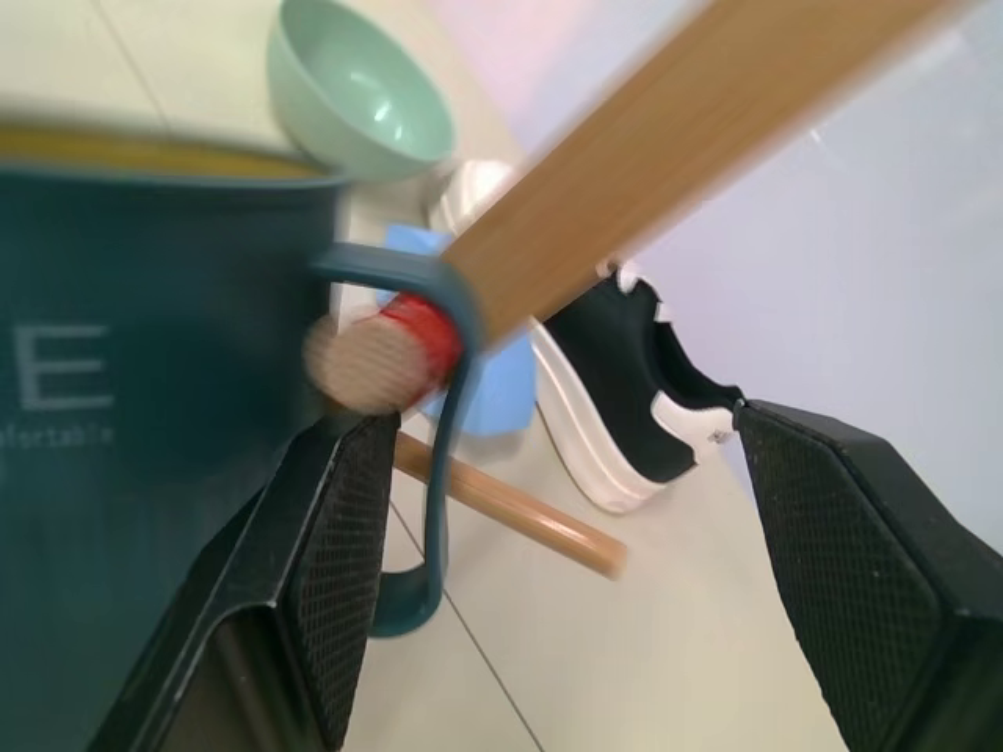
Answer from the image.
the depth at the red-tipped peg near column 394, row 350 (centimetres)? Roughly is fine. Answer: About 9 centimetres.
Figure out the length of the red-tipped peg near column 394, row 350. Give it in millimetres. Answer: About 22 millimetres.
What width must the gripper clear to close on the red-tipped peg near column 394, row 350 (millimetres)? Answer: About 15 millimetres.
